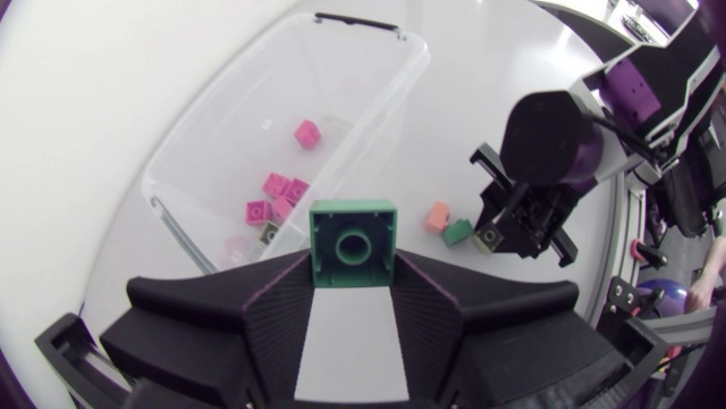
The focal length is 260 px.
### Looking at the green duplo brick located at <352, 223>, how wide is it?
3.1 cm

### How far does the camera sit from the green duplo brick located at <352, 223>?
9.6 cm

